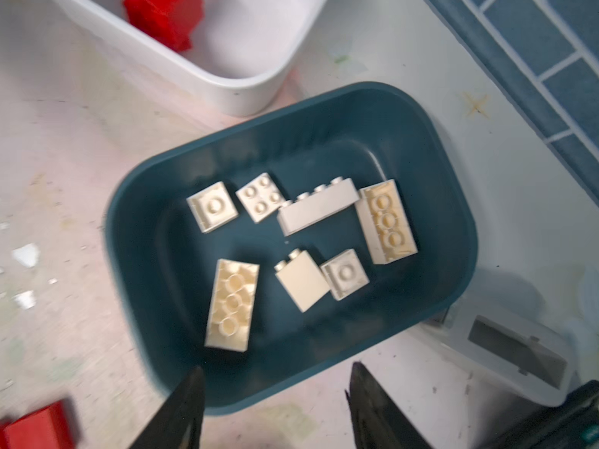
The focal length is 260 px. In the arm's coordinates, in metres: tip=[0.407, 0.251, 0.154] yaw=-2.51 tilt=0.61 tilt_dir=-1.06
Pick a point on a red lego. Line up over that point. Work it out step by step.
Red lego: at (38, 430)
Going straight down, the gripper lands at: (257, 313)
Gap right in the picture ~ -0.166 m
Gap up in the picture ~ -0.077 m
Picture right, in the arm's axes = (cos(yaw), sin(yaw)) = (cos(-2.51), sin(-2.51)) = (-0.807, -0.590)
Picture up, in the arm's axes = (-sin(yaw), cos(yaw)) = (0.590, -0.807)
Move = gap right * picture right + gap up * picture up = -0.166 * (-0.807, -0.590) + (-0.077) * (0.590, -0.807) = (0.089, 0.160) m
New position = tip + move = (0.407, 0.251) + (0.089, 0.160) = (0.496, 0.411) m
Length of the move = sqrt(0.089**2 + 0.160**2) = 0.183 m
Lined up to begin with (within 0.02 m)? 0.183 >= 0.02, so no
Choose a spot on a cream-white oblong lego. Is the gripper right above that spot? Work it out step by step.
Cream-white oblong lego: at (234, 284)
Going straight down, the gripper lands at: (257, 313)
Gap right in the picture ~ -0.019 m
Gap up in the picture ~ 0.025 m
Picture right, in the arm's axes = (cos(yaw), sin(yaw)) = (cos(-2.51), sin(-2.51)) = (-0.807, -0.590)
Picture up, in the arm's axes = (-sin(yaw), cos(yaw)) = (0.590, -0.807)
Move = gap right * picture right + gap up * picture up = -0.019 * (-0.807, -0.590) + 0.025 * (0.590, -0.807) = (0.030, -0.009) m
New position = tip + move = (0.407, 0.251) + (0.030, -0.009) = (0.437, 0.242) m
Length of the move = sqrt(0.030**2 + (-0.009)**2) = 0.031 m
Lined up (within 0.02 m)? 0.031 >= 0.02, so no
